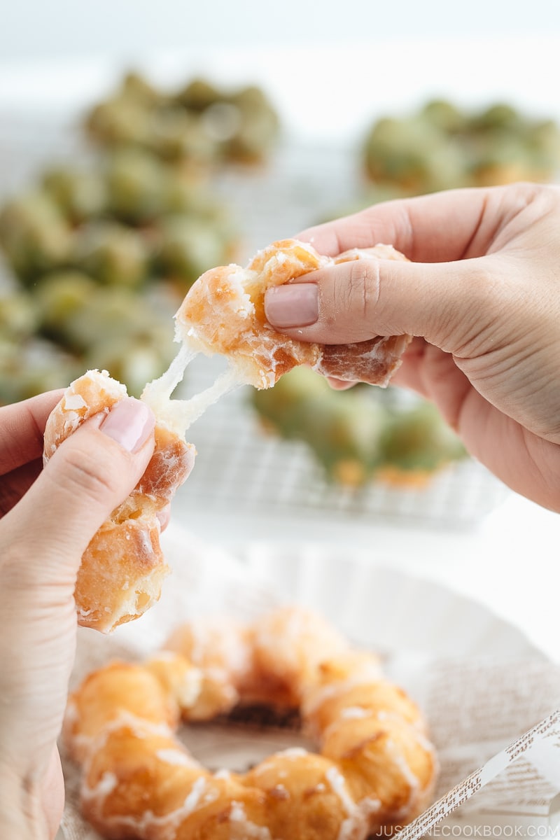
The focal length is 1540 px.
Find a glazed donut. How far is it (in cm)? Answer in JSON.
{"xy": [131, 524], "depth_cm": 36.3}
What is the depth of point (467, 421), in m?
0.46
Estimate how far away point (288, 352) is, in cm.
38.4
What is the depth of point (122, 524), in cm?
36.4
